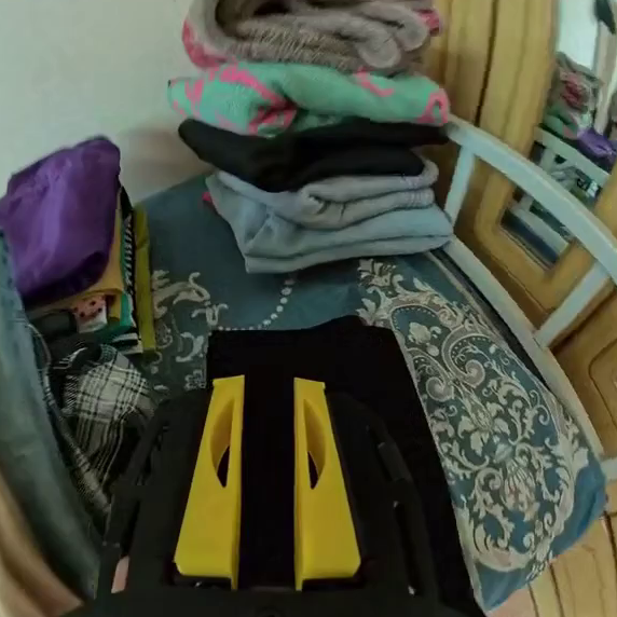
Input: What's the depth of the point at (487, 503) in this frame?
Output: 9.9 inches.
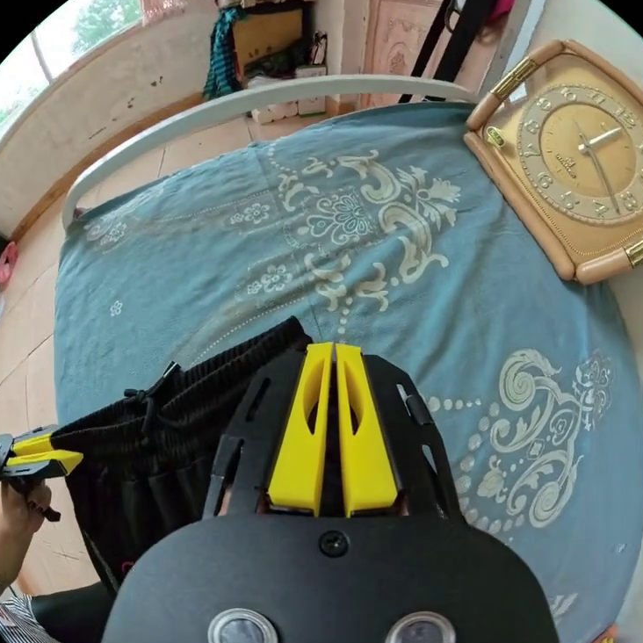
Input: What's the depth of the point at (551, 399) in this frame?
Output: 8.1 inches.
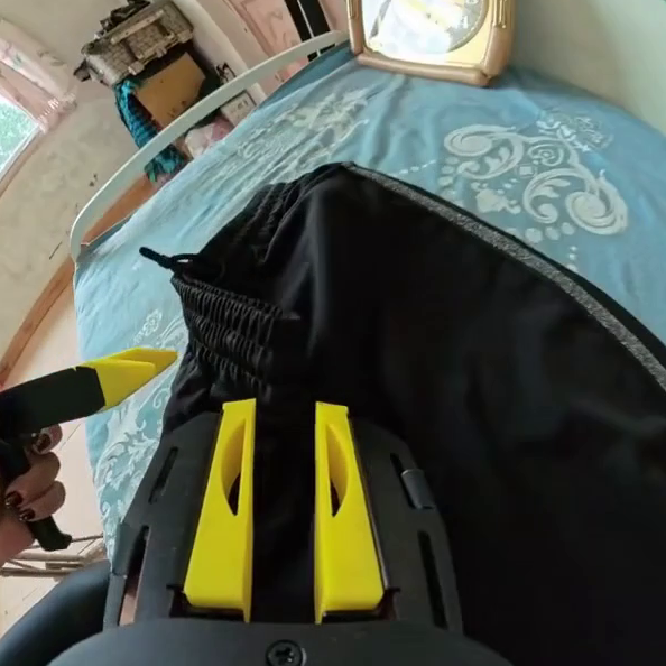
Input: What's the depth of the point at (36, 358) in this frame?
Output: 77.3 inches.
